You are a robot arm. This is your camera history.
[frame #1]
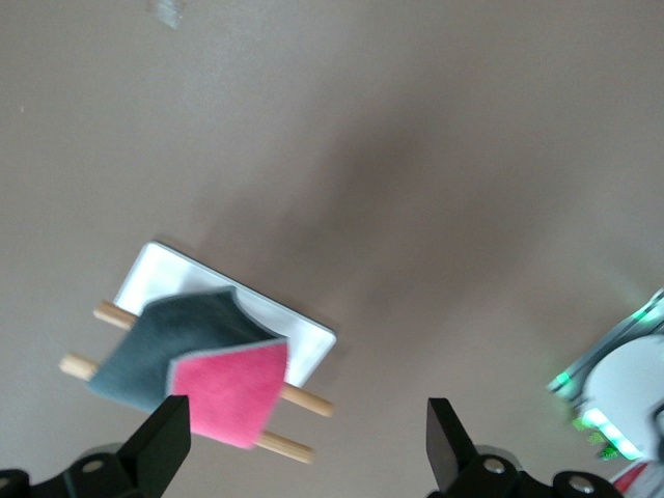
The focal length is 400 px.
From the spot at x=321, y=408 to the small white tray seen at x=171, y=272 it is 8.7 inches.
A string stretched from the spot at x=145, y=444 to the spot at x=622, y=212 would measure 21.2 inches.
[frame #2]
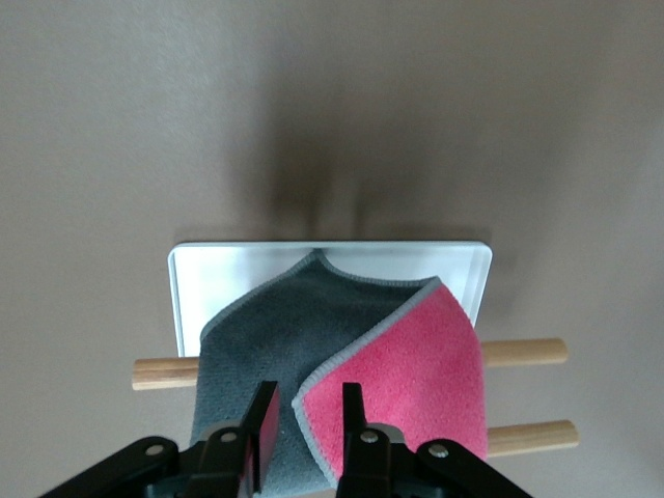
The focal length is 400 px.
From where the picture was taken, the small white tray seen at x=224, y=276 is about 11.6 inches away.
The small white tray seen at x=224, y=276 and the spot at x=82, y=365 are 5.3 inches apart.
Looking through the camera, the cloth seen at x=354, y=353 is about 7.9 inches away.
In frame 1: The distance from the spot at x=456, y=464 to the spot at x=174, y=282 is 15.9 inches.
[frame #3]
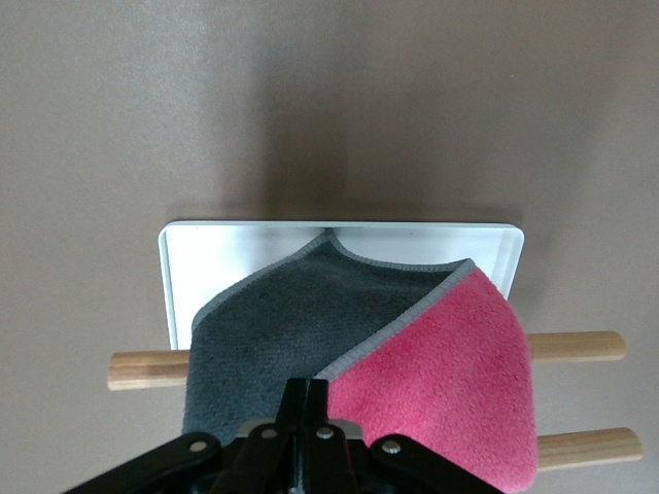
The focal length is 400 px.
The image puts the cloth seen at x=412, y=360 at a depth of 6.6 inches.
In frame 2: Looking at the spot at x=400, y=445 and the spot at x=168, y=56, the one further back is the spot at x=168, y=56.
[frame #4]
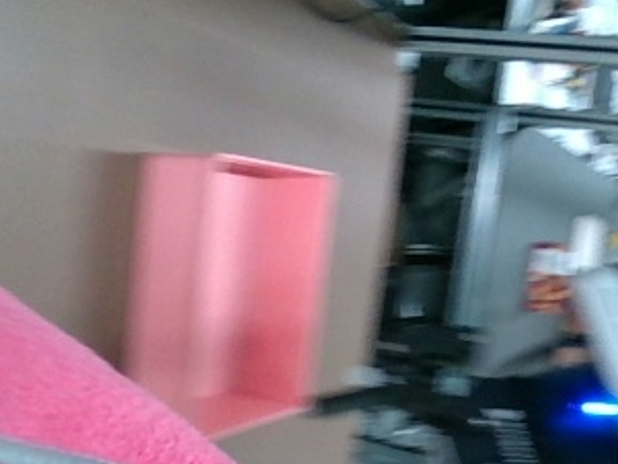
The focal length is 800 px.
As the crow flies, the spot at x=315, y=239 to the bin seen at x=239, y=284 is 4.5 inches.
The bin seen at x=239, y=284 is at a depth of 40.8 inches.
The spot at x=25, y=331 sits 7.5 inches from the camera.
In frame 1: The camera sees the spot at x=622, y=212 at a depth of 18.5 inches.
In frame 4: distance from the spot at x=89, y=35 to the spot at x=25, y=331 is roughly 26.0 inches
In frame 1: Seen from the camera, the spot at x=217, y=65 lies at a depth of 14.6 inches.
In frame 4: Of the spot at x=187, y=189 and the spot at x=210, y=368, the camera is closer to the spot at x=187, y=189.
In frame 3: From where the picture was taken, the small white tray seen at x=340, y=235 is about 10.4 inches away.
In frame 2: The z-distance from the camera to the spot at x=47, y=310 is 11.2 inches.
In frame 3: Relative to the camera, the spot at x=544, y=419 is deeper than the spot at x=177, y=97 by 6.2 inches.
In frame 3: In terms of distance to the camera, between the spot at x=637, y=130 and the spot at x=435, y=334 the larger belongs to the spot at x=637, y=130.
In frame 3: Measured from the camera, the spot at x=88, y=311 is 10.2 inches away.
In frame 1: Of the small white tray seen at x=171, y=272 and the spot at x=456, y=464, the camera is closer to the spot at x=456, y=464.
